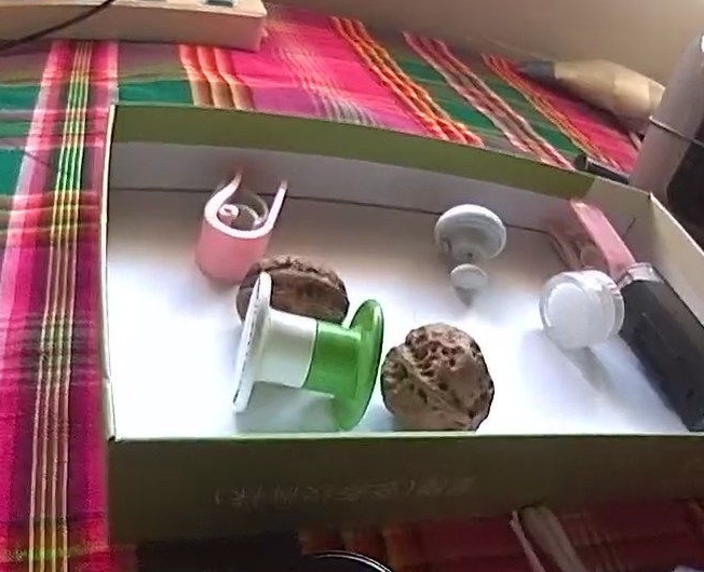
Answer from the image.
Would you say the spot at [473, 172] or the spot at [405, 21] is farther from the camera?
=> Comparing the spot at [405, 21] and the spot at [473, 172], the more distant object is the spot at [405, 21].
Would you say the spot at [567, 468] or the spot at [219, 188] is farther from the camera?
=> Comparing the spot at [219, 188] and the spot at [567, 468], the more distant object is the spot at [219, 188].
Would you say the spot at [546, 85] or the spot at [665, 297] is farther from the camera?
=> Comparing the spot at [665, 297] and the spot at [546, 85], the more distant object is the spot at [546, 85].
Give the depth of the spot at [368, 160] relative to the camera.
=> The spot at [368, 160] sits 253 millimeters from the camera.
Could you work out the distance between the spot at [473, 172] and the spot at [368, 160]?
=> Measured point to point, the spot at [473, 172] and the spot at [368, 160] are 45 millimeters apart.
how far the spot at [665, 297] from the spot at [567, 468]
=> The segment joining the spot at [665, 297] and the spot at [567, 468] has a length of 118 millimeters.
How far are the spot at [405, 21] and the spot at [546, 85] from each other?
=> The 3D distance between the spot at [405, 21] and the spot at [546, 85] comes to 136 millimeters.
